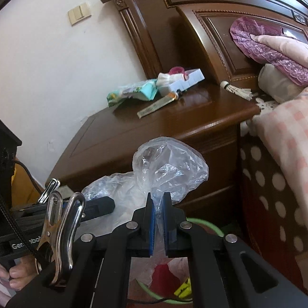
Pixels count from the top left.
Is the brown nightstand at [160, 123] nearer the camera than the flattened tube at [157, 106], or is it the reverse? brown nightstand
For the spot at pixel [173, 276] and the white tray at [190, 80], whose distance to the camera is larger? spot at pixel [173, 276]
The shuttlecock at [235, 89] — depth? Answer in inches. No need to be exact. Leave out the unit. 11
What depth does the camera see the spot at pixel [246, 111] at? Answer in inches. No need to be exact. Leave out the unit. 8
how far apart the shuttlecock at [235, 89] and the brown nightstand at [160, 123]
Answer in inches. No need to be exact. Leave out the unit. 8
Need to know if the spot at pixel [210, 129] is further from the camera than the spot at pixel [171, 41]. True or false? False
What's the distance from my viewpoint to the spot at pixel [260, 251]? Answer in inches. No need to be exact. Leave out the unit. 9
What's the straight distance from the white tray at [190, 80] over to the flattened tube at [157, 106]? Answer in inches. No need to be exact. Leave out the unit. 5
